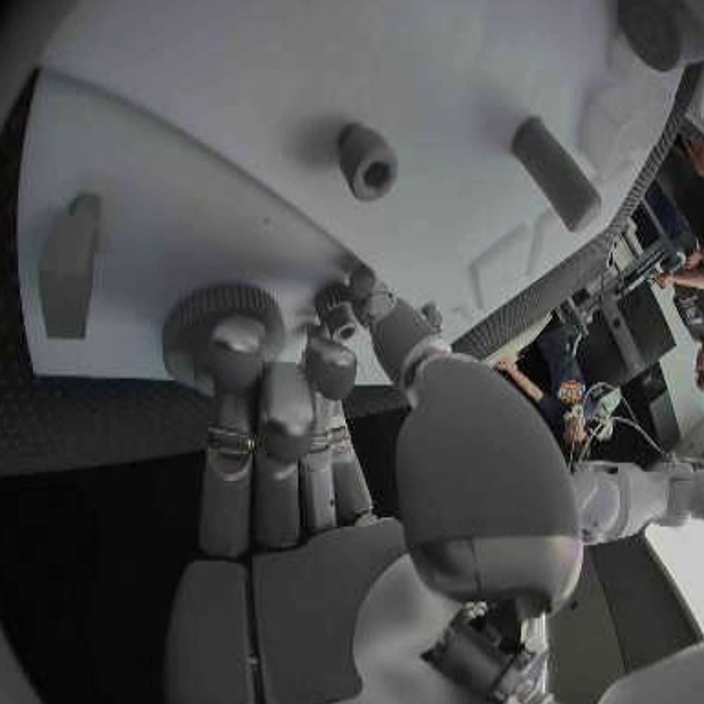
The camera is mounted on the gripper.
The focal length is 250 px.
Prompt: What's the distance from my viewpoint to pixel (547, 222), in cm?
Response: 14.9 centimeters

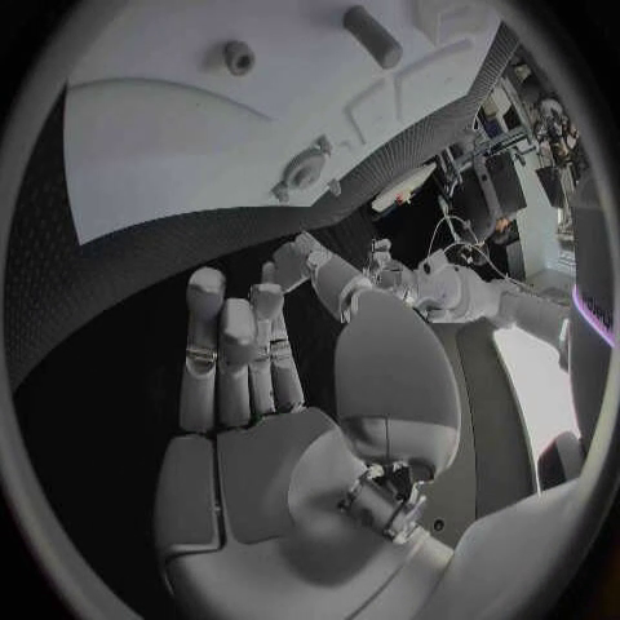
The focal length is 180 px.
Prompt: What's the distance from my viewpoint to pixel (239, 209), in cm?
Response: 21.7 centimeters

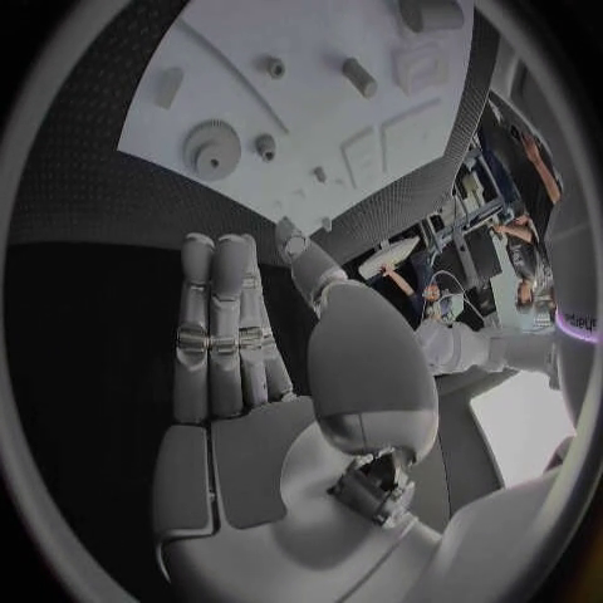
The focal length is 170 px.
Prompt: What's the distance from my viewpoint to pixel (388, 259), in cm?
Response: 161.8 centimeters

